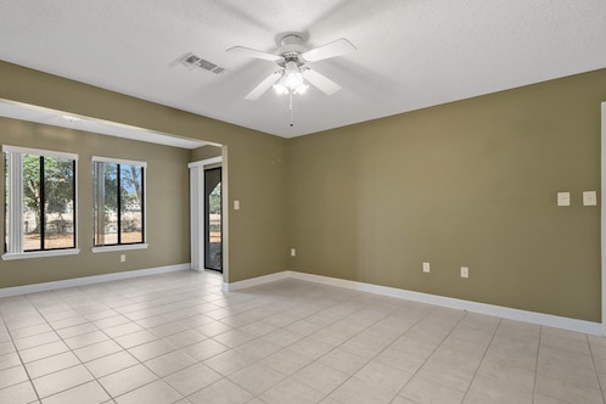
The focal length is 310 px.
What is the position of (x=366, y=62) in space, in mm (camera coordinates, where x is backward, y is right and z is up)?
(-2930, 567, 1280)

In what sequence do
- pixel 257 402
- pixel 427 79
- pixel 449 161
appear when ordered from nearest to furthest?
1. pixel 257 402
2. pixel 427 79
3. pixel 449 161

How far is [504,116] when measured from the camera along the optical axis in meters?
3.78

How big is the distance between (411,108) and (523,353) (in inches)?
117

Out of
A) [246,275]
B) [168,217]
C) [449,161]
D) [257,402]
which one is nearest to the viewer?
[257,402]

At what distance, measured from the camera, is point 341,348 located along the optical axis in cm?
281

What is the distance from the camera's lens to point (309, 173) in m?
5.52

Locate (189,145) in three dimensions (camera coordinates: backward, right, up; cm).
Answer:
(-617, -236, 116)

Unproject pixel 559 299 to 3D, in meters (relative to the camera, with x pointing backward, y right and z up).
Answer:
(-3.49, 2.61, -1.01)

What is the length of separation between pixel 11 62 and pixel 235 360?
3370mm

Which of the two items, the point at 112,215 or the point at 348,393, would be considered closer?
the point at 348,393

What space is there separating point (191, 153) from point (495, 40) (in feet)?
18.2

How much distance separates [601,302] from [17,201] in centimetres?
729

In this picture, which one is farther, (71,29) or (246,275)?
(246,275)

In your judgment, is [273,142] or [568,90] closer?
[568,90]

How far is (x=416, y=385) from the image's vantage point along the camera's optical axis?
7.44ft

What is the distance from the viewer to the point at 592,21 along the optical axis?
2.47 meters

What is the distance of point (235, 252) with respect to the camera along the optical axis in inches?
190

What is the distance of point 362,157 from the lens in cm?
489

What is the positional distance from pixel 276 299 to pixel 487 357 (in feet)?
7.95

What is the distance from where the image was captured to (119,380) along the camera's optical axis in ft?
7.00

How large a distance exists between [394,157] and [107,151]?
15.9ft

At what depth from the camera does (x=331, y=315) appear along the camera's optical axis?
12.1 feet
